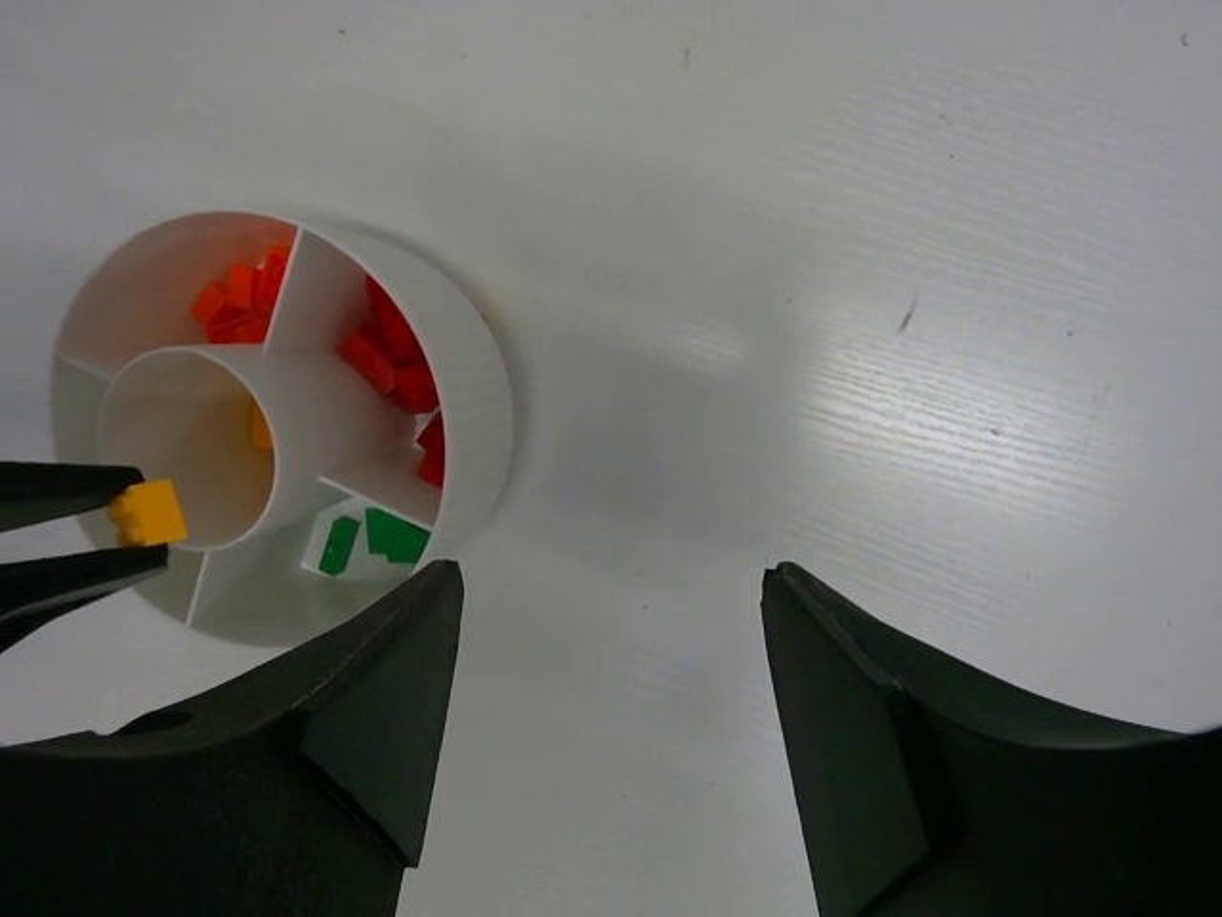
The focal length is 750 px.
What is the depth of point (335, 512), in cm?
31.9
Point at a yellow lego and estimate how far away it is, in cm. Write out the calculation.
Pixel: (146, 514)
Edge pixels: (116, 522), (181, 506)
Size in the image = √((181 − 116)² + (522 − 506)²) = 67 px
Actual size ≈ 1.6 cm
Distance from the camera = focal length × actual size / size in the image = 750 × 1.6 / 67 = 17.9 cm
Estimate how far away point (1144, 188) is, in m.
0.272
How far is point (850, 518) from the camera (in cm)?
31.0
